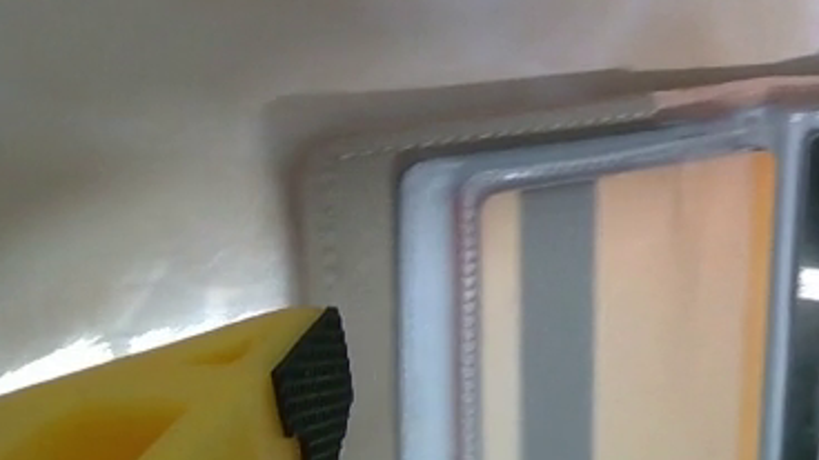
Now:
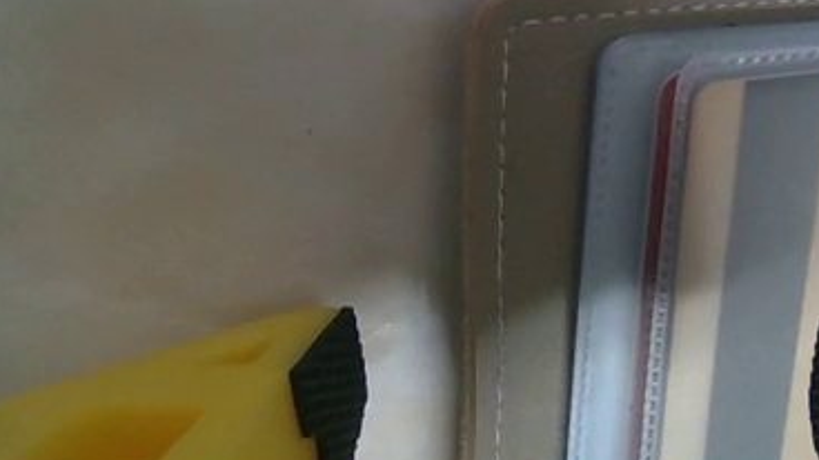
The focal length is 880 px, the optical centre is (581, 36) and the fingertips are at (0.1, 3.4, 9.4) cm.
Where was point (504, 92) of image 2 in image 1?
[329, 211]
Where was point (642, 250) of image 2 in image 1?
[448, 330]
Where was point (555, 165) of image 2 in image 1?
[372, 266]
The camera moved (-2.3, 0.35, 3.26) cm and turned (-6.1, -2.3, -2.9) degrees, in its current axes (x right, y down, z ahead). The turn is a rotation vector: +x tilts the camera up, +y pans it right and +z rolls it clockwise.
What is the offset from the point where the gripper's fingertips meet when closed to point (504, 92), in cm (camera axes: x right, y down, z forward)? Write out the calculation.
Match in image 1: (329, 211)
Lens distortion: small
Without the rotation = (329, 211) rotated by (6.1, 2.3, 2.9) degrees = (364, 102)
Shift in x = 364 - 504 = -140 px
Pixels from centre = 364 - 581 = -217 px
Depth = (focal length * move right - pixels from centre * move ahead) / shift = (880 * (-2.3) - (-217) * 3.26) / (-140) = (-2024 - (-707.42)) / (-140) = -1316.58 / (-140) = 9.4 cm
Right of the camera = (x - centre x) * depth / focal length = (504 - 581) * 9.4 / 880 = -0.8 cm
Down from the camera = (y - centre y) * depth / focal length = (92 - 36) * 9.4 / 880 = 0.6 cm
Offset = (right, down, depth) - fingertips = (-0.8, 0.6, 9.4) - (0.1, 3.4, 9.4) = (-0.9, -2.8, 0.0) cm
Between the fingers? no
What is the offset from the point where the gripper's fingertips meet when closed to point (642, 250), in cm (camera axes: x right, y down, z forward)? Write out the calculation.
Match in image 1: (448, 330)
Lens distortion: small
Without the rotation = (448, 330) rotated by (6.1, 2.3, 2.9) degrees = (475, 222)
Shift in x = 475 - 642 = -167 px
Pixels from centre = 475 - 581 = -106 px
Depth = (focal length * move right - pixels from centre * move ahead) / shift = (880 * (-2.3) - (-106) * 3.26) / (-167) = (-2024 - (-345.56)) / (-167) = -1678.44 / (-167) = 10.1 cm
Right of the camera = (x - centre x) * depth / focal length = (642 - 581) * 10.1 / 880 = 0.7 cm
Down from the camera = (y - centre y) * depth / focal length = (250 - 36) * 10.1 / 880 = 2.5 cm
Offset = (right, down, depth) - fingertips = (0.7, 2.5, 10.1) - (0.1, 3.4, 9.4) = (0.6, -0.9, 0.7) cm
Between the fingers? maybe
